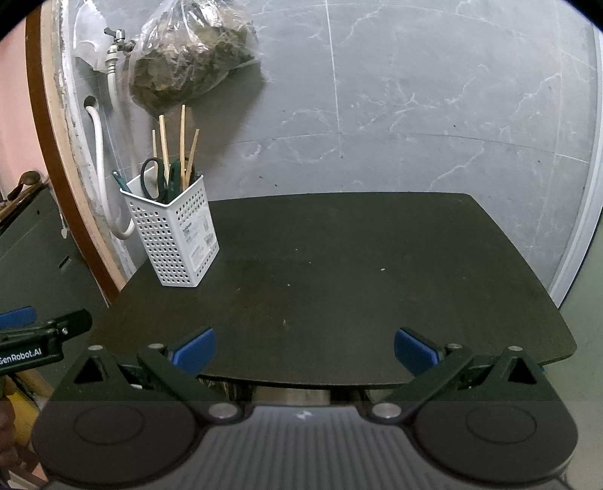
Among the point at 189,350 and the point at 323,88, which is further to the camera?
the point at 323,88

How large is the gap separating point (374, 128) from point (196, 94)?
37.6 centimetres

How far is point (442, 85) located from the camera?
0.461m

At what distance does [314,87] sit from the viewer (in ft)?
1.656

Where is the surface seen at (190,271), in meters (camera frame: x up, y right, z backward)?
(-0.018, -0.169, -0.386)

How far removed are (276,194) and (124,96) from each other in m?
0.500

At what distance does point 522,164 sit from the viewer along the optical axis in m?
0.520

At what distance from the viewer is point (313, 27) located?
42.3cm

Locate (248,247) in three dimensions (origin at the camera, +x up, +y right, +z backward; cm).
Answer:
(2.1, -10.1, -48.5)

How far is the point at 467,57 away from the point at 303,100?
383 millimetres

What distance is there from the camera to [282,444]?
41mm

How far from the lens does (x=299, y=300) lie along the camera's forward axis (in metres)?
0.368

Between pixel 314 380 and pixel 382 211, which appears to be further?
pixel 382 211

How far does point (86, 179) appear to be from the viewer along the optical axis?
54.0 centimetres

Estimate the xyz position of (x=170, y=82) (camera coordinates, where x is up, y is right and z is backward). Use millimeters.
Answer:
(316, -242, -384)

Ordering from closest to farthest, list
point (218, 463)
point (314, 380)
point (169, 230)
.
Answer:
point (218, 463) < point (314, 380) < point (169, 230)

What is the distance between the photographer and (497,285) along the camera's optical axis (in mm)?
339

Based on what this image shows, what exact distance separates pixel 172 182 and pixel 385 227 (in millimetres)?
364

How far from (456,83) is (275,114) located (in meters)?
0.407

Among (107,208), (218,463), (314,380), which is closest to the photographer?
(218,463)

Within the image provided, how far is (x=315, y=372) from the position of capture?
280mm

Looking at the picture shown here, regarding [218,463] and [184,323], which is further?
[184,323]

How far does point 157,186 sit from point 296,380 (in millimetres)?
346
